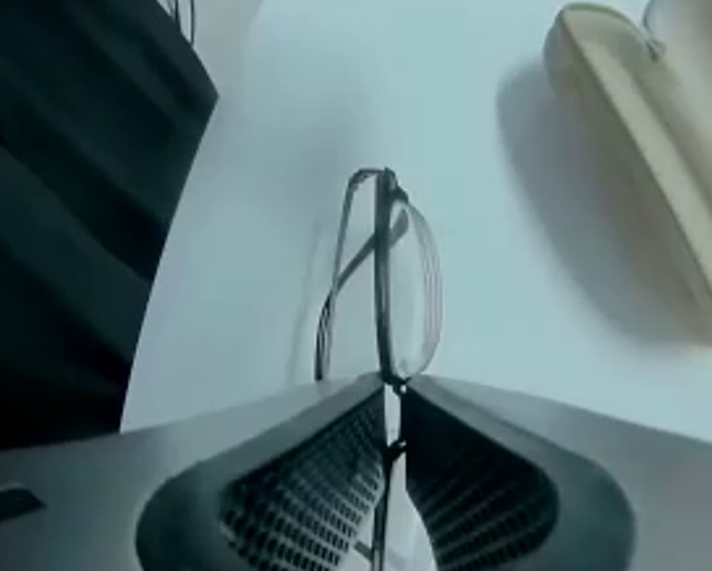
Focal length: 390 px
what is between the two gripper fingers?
a pair of glasses
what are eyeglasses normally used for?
they're worn to help someone see more clearly.
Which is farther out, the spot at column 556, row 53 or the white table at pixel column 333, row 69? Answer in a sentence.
Of the spot at column 556, row 53 and the white table at pixel column 333, row 69, the more remote from the camera is the white table at pixel column 333, row 69.
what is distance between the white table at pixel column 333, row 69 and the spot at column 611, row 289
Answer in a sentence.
Going straight from the white table at pixel column 333, row 69 to the spot at column 611, row 289 covers 18.1 cm.
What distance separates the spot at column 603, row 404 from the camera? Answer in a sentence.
The camera is separated from the spot at column 603, row 404 by 15.3 cm.
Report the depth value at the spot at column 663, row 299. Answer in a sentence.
The spot at column 663, row 299 sits 15.0 cm from the camera.
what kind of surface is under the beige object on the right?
it's on a smooth, plain white tabletop.
